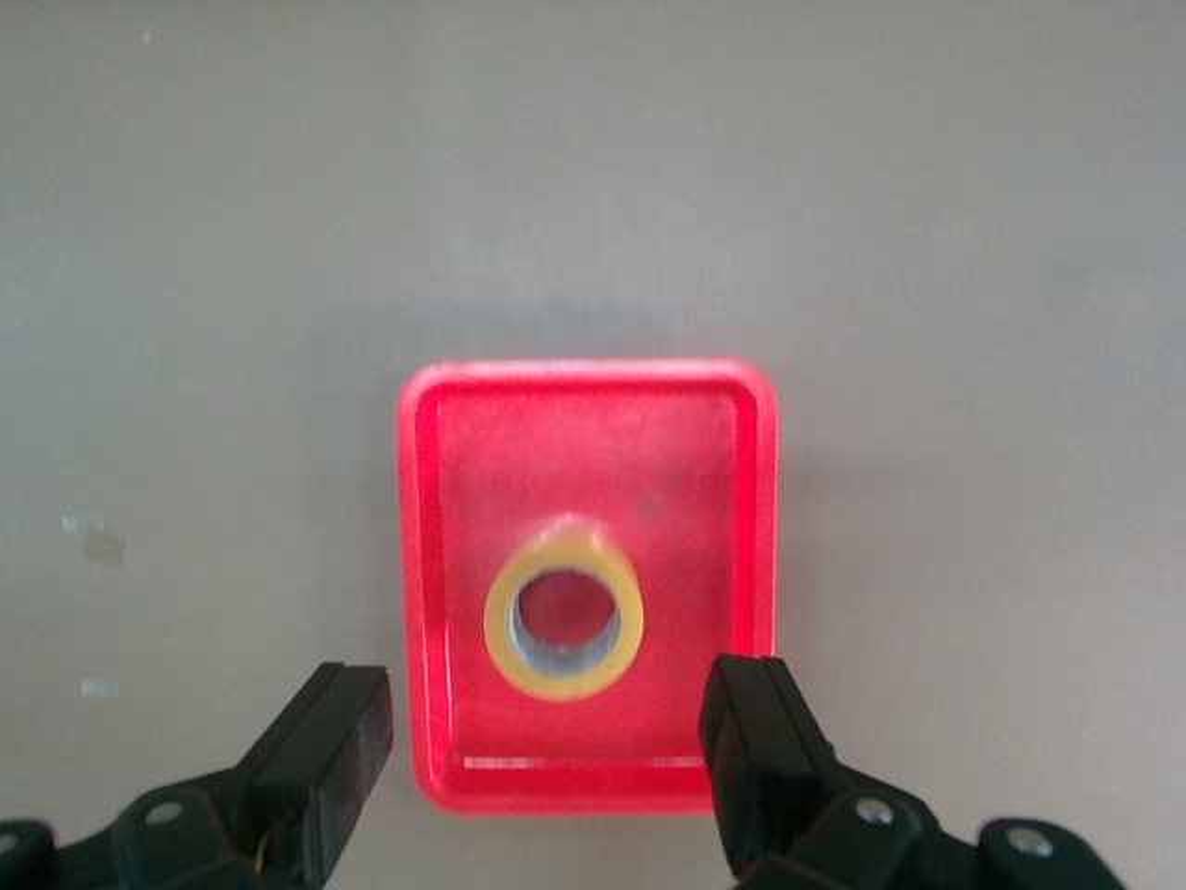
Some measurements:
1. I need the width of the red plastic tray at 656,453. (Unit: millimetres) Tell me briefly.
roughly 264 millimeters
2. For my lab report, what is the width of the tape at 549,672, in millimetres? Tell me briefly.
116 millimeters
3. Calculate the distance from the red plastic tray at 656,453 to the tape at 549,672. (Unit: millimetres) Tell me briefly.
It comes to 174 millimeters.
